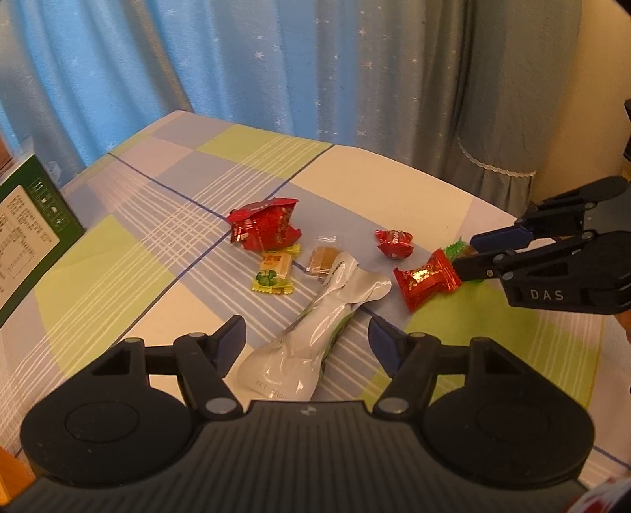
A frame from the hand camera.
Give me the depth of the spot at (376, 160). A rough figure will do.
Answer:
13 inches.
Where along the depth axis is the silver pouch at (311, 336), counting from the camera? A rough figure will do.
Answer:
7 inches.
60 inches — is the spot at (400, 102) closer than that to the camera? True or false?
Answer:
True.
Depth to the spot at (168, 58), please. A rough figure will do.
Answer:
17 inches.
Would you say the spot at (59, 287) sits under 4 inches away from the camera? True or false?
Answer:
False.
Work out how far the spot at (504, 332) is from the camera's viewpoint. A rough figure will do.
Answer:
7 inches.
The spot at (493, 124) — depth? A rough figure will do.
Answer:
32 inches.
